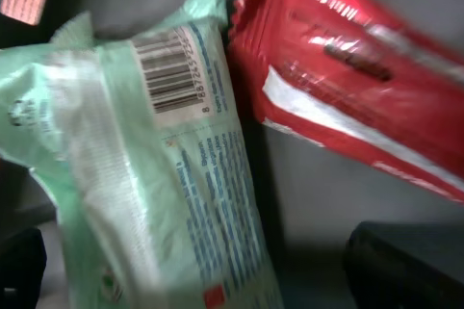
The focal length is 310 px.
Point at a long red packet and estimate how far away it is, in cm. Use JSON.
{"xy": [359, 87], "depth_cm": 7.2}
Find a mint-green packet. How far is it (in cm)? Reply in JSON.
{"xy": [111, 115], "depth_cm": 7.4}
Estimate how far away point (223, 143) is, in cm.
8.3
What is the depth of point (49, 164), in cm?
9.1
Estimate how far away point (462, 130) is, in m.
0.065
